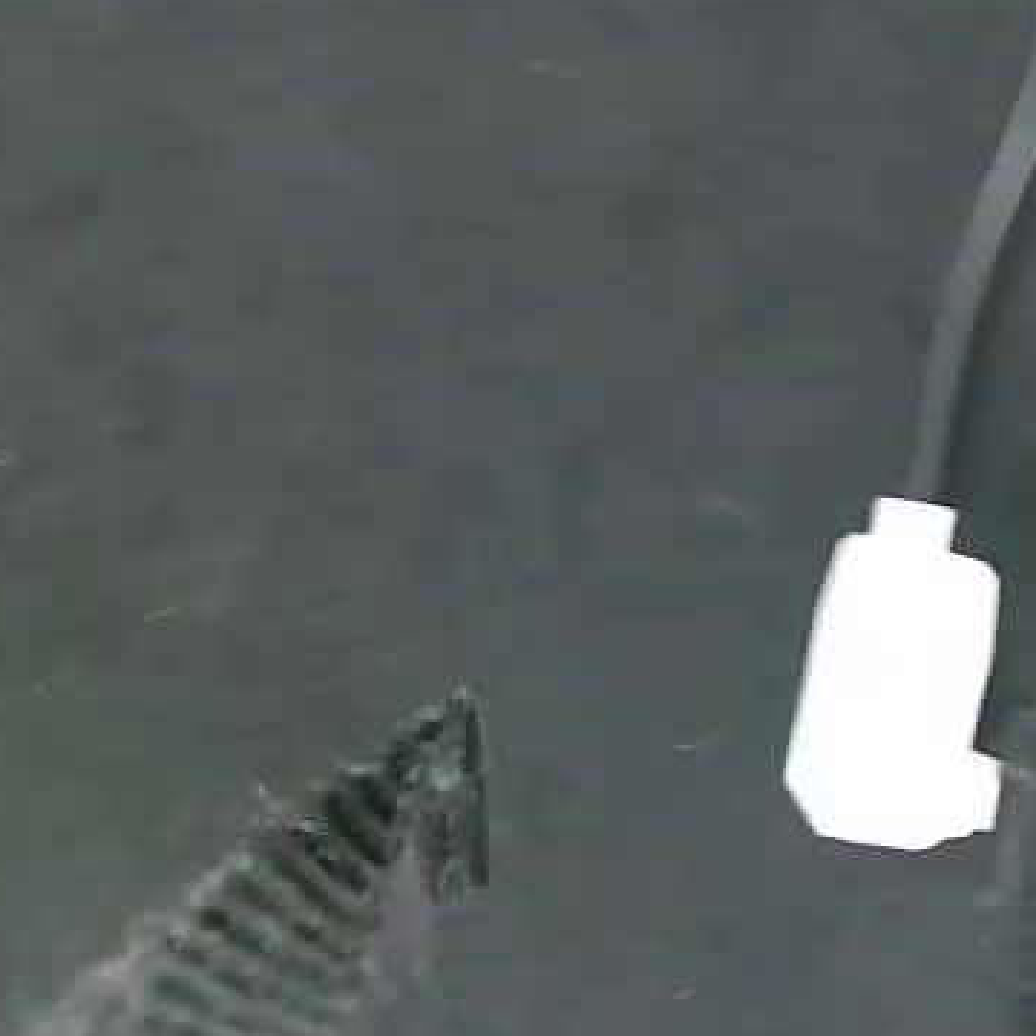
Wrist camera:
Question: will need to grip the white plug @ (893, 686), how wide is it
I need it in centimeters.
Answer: My estimate is 3.1cm.

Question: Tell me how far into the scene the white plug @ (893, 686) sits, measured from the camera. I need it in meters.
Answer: That's 0.217m.

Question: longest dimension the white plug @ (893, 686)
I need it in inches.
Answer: My estimate is 2.3in.

